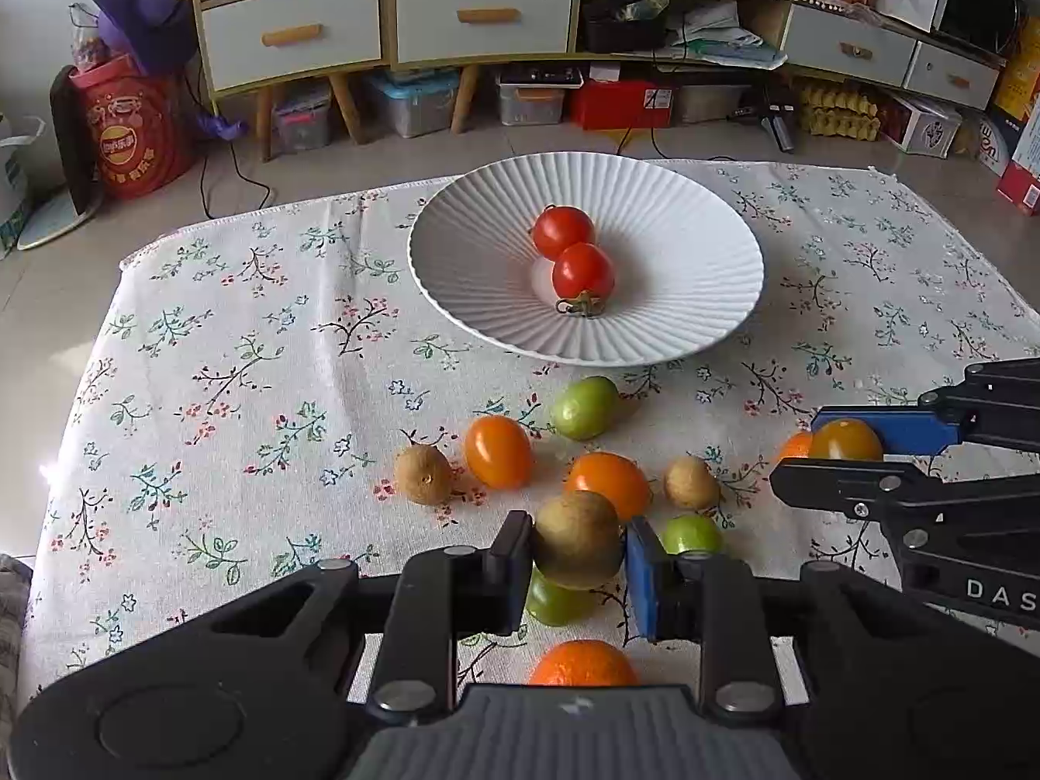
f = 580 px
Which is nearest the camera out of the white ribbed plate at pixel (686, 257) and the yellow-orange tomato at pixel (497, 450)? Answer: The yellow-orange tomato.
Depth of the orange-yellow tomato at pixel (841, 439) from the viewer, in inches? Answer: About 7.0 inches.
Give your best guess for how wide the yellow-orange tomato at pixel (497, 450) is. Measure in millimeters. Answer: About 30 millimeters.
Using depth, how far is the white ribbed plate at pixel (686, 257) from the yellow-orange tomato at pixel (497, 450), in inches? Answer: About 7.2 inches.
